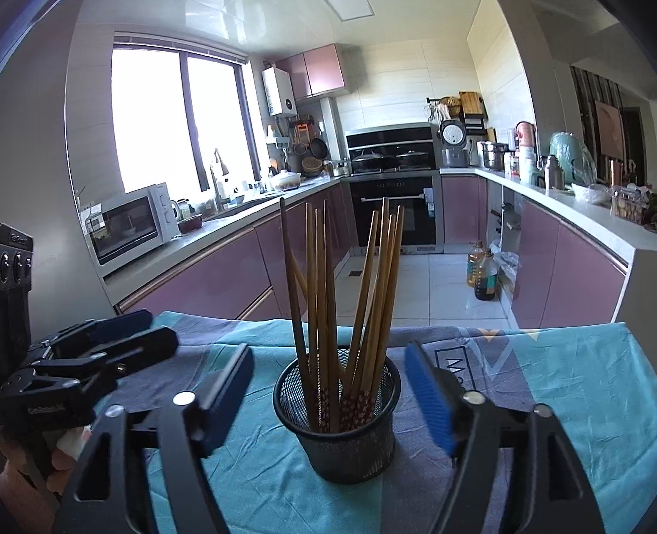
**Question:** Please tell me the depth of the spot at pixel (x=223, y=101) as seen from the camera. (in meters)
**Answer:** 1.75

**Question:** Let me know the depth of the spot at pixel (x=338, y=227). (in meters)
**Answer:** 2.25

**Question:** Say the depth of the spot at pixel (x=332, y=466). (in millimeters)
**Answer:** 152

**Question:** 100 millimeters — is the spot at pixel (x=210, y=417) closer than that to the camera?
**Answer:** yep

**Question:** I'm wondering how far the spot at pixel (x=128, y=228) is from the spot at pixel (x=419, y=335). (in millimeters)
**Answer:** 940

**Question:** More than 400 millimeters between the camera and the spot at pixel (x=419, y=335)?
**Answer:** nope

